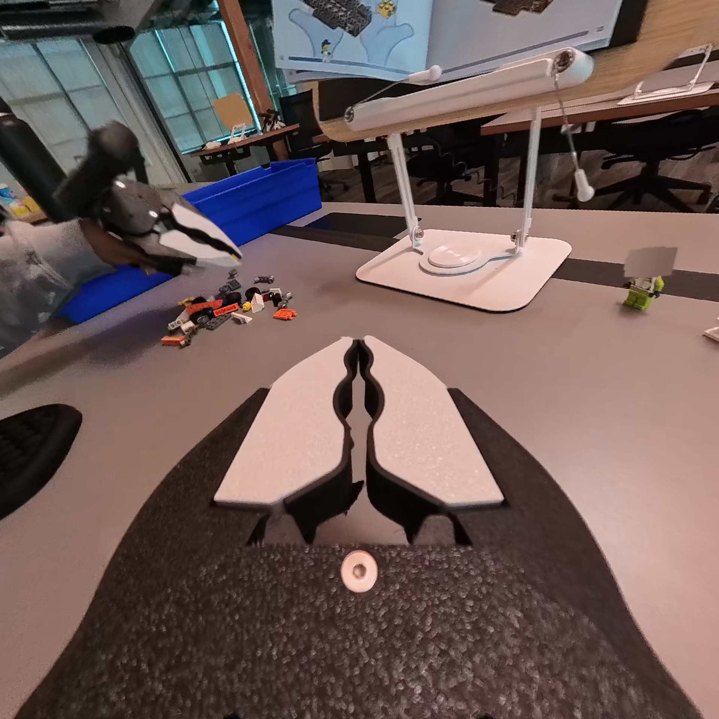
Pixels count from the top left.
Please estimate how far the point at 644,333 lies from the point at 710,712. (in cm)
21.9
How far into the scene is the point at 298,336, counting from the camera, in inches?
13.3
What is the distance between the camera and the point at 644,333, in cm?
23.6
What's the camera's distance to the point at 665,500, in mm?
153
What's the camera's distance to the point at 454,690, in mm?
38
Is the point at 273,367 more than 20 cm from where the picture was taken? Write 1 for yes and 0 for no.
1
